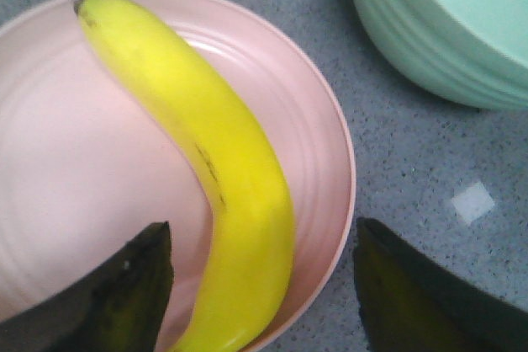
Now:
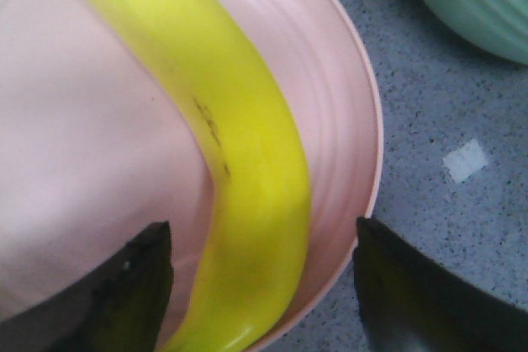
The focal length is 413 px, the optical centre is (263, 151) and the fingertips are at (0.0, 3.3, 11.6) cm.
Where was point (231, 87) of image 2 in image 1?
[224, 133]
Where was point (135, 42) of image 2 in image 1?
[149, 102]
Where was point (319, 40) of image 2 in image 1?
[300, 94]
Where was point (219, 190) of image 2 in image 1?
[217, 218]
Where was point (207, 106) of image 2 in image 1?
[206, 150]
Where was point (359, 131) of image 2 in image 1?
[336, 167]
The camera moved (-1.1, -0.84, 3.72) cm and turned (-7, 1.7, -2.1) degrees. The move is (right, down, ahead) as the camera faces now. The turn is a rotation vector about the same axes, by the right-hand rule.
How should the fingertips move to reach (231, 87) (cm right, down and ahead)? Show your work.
Match in image 1: (224, 133)
Lens distortion: small
With the camera's turn undone = (224, 133) rotated by (7, -1.7, 2.1) degrees = (213, 80)
Shift in x = 213 - 231 = -18 px
Pixels from centre = 213 - 263 = -50 px
Depth = (focal length * move right - pixels from centre * move ahead) / shift = (413 * (-1.1) - (-50) * 3.72) / (-18) = (-454.3 - (-186)) / (-18) = -268.3 / (-18) = 14.9 cm
Right of the camera = (x - centre x) * depth / focal length = (231 - 263) * 14.9 / 413 = -1.2 cm
Down from the camera = (y - centre y) * depth / focal length = (87 - 151) * 14.9 / 413 = -2.3 cm
Offset = (right, down, depth) - fingertips = (-1.2, -2.3, 14.9) - (0.0, 3.3, 11.6) = (-1.2, -5.6, 3.3) cm
Between the fingers? no
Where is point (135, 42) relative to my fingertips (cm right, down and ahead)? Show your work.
Match in image 1: (149, 102)
Lens distortion: small
With the camera's turn undone = (149, 102) rotated by (7, -1.7, 2.1) degrees = (136, 45)
Shift in y = 45 - 42 = 3 px, too small to triangulate
Depth ~ 16.0 cm
Right of the camera = (x - centre x) * depth / focal length = (135 - 263) * 16.0 / 413 = -5.0 cm
Down from the camera = (y - centre y) * depth / focal length = (42 - 151) * 16.0 / 413 = -4.2 cm
Offset = (right, down, depth) - fingertips = (-5.0, -4.2, 16.0) - (0.0, 3.3, 11.6) = (-5.0, -7.5, 4.4) cm
Between the fingers? no
